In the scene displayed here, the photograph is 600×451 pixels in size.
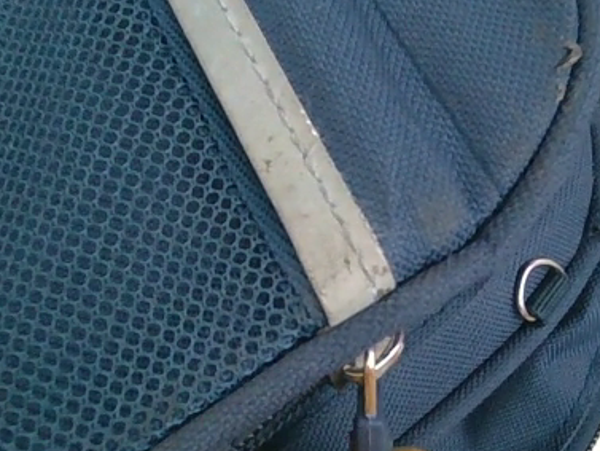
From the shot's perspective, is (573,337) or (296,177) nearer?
(296,177)

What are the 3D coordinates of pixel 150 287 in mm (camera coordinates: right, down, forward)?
(-18, 8, 80)

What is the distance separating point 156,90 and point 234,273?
2.7cm

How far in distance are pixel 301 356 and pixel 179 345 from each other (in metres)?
0.015

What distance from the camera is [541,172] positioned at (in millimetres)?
80

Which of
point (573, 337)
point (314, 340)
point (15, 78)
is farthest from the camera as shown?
point (573, 337)

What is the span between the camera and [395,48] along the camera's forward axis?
0.082 meters

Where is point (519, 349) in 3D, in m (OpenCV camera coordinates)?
(0.041, 0.023, 0.111)

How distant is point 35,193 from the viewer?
8.7 centimetres

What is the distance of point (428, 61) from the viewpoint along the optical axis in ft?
0.271

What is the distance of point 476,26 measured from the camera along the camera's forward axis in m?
0.084

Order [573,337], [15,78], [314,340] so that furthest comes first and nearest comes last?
[573,337] → [15,78] → [314,340]

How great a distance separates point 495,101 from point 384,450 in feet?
0.158

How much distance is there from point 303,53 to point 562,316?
0.252 feet

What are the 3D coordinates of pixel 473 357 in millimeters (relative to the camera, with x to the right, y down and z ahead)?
(31, 23, 106)

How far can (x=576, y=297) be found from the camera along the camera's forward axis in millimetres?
124

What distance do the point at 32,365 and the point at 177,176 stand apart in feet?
0.098

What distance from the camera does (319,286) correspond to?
7.4 centimetres

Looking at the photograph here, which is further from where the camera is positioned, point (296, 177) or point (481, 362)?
point (481, 362)

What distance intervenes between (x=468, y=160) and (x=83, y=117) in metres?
0.052

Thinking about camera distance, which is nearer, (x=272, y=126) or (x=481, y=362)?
(x=272, y=126)

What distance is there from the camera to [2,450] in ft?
0.255

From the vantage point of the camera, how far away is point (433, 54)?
0.083 m
